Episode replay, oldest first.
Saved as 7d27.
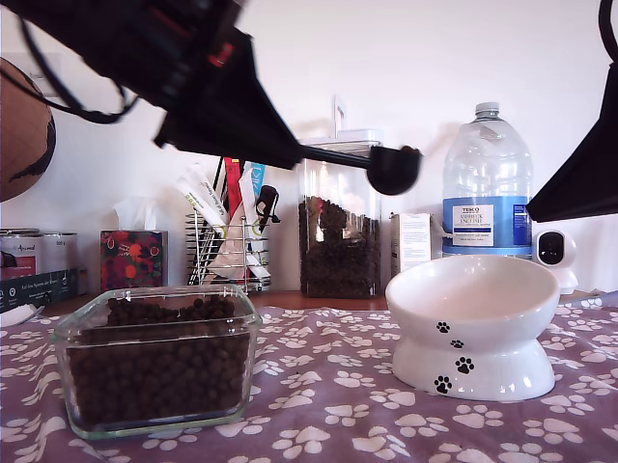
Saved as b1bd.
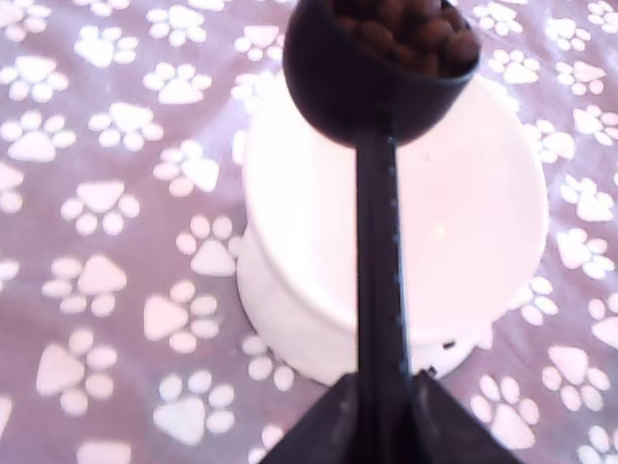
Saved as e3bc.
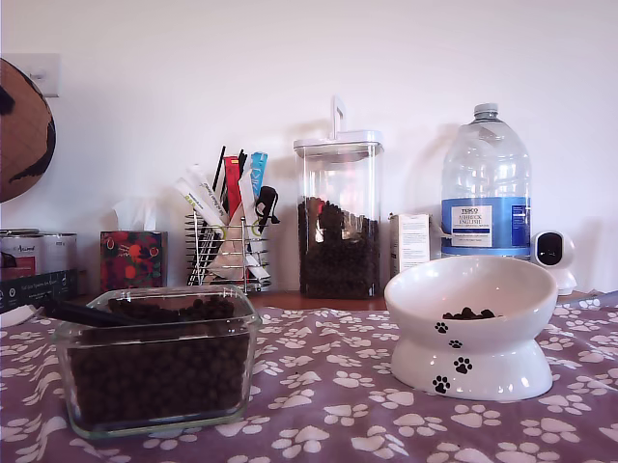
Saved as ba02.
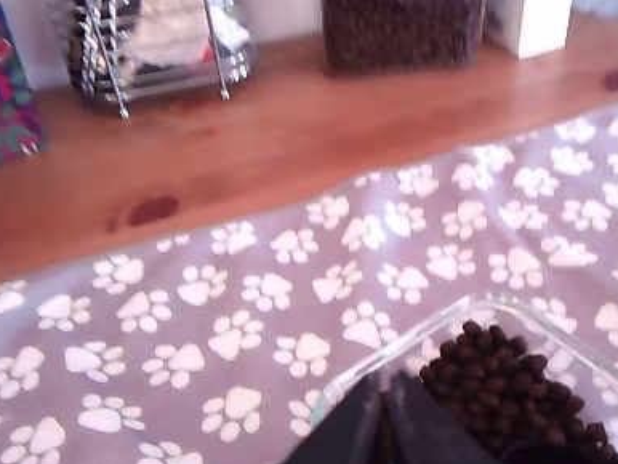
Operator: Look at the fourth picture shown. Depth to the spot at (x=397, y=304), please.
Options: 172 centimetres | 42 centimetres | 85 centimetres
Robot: 42 centimetres
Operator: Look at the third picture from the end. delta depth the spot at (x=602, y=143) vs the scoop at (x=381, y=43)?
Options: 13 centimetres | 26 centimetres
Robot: 26 centimetres
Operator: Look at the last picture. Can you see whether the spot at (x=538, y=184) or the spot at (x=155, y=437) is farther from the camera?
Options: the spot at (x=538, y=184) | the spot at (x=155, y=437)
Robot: the spot at (x=538, y=184)
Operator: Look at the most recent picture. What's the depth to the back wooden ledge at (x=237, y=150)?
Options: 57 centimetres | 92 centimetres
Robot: 57 centimetres
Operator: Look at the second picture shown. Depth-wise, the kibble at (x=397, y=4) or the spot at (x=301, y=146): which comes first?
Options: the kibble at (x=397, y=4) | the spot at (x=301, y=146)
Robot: the kibble at (x=397, y=4)
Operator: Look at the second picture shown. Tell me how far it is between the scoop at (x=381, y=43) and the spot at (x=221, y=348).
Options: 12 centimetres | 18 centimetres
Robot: 18 centimetres
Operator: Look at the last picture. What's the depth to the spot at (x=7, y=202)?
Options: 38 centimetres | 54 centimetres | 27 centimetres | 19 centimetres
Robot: 54 centimetres
